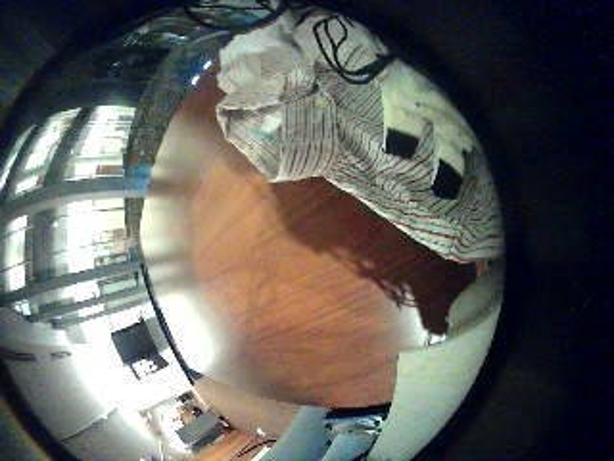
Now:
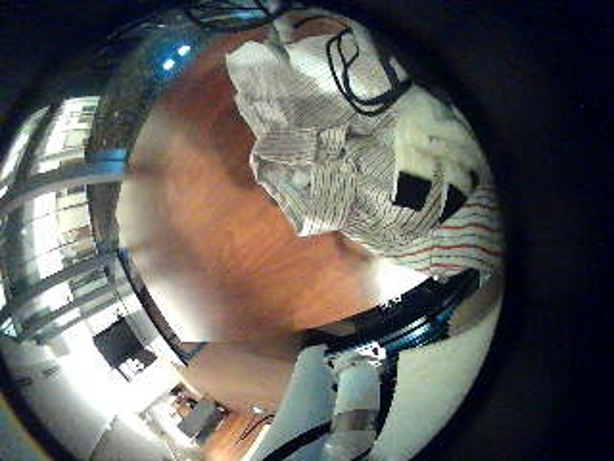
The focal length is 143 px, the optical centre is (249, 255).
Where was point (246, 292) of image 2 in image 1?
[242, 354]
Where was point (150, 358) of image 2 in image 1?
[162, 363]
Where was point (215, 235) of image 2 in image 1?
[214, 288]
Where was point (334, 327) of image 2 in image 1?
hidden
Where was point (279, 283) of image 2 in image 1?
[276, 360]
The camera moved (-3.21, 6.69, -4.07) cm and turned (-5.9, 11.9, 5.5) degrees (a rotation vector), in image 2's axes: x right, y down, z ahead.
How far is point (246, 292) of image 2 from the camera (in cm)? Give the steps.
In image 1: (242, 354)
Lens distortion: too large to triangulate
Estimated depth ~ 23.7 cm
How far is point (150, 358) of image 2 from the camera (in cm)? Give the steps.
In image 1: (162, 363)
Lens distortion: too large to triangulate
Estimated depth ~ 355.5 cm
